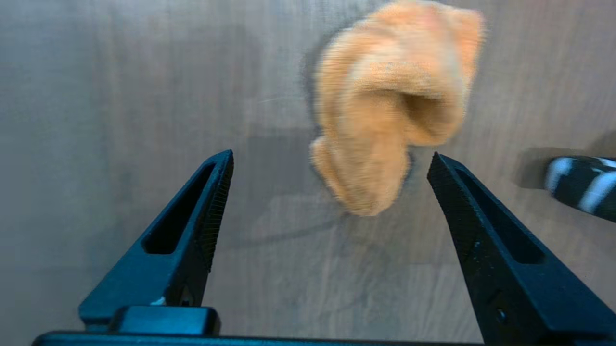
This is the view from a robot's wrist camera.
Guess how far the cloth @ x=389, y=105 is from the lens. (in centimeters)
18.5 cm.

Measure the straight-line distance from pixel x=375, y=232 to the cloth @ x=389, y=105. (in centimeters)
That's roughly 12.1 cm.

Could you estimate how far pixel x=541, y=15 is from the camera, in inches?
8.3 in from the camera.

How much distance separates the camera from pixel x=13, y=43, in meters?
Pixel x=13, y=43 sits about 0.199 m away.

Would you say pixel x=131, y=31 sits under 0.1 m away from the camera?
Nope

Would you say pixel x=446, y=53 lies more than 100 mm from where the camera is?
Yep

